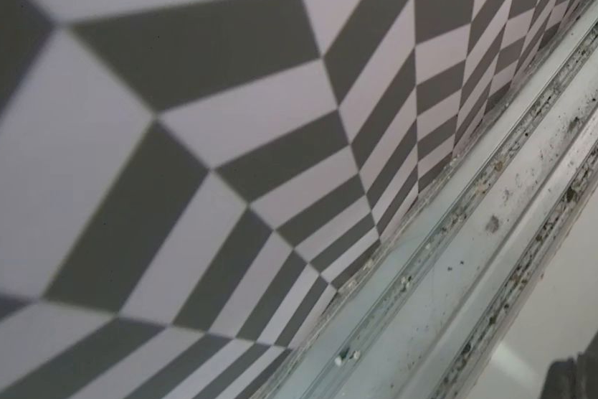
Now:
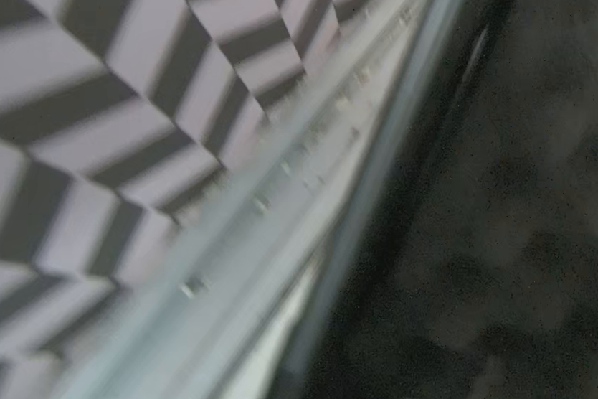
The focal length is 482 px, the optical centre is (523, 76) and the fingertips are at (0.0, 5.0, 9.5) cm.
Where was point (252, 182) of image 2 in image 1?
[402, 260]
